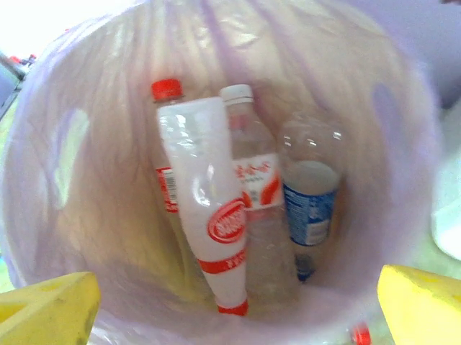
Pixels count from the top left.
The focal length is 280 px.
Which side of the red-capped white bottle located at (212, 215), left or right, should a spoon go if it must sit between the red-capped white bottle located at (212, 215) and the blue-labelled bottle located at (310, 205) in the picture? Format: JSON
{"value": "right"}

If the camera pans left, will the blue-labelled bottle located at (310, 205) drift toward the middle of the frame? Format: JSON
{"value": "no"}

